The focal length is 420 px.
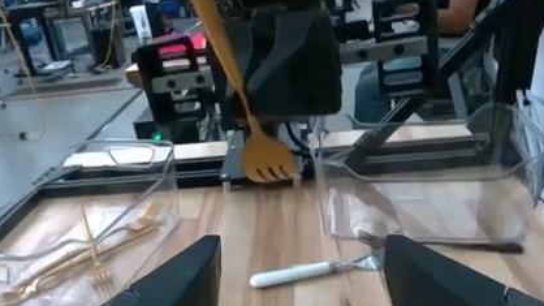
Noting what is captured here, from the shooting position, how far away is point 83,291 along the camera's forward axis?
46.1 centimetres

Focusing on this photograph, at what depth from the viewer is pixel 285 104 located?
213 mm

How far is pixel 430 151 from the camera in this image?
2.059 feet

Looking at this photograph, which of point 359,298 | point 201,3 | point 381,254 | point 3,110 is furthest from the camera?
point 3,110

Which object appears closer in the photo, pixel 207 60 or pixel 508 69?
pixel 207 60

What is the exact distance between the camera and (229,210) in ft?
1.946

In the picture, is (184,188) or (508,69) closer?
(508,69)

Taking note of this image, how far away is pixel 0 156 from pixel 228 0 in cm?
374.8

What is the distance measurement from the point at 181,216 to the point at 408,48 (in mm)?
428

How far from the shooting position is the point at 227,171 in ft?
2.140

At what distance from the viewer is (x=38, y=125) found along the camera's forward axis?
3.965 m

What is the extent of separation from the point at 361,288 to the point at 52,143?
3.613 m

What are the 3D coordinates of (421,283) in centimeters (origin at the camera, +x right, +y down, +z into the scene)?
(3.0, 2.7, 8.5)

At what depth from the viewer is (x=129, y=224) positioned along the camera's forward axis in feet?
1.721

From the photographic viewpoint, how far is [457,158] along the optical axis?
24.13 inches

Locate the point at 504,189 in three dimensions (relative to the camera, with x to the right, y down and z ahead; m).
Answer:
(0.253, 0.040, 0.457)

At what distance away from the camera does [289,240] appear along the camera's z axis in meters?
0.511

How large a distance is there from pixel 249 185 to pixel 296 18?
437mm

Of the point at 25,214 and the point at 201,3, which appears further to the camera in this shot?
the point at 25,214

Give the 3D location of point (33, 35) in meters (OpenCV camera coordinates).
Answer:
(-2.892, -1.414, 5.155)

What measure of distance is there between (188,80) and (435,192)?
12.60 inches

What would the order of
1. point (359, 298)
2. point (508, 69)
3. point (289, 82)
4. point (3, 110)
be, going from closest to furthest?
point (289, 82)
point (359, 298)
point (508, 69)
point (3, 110)
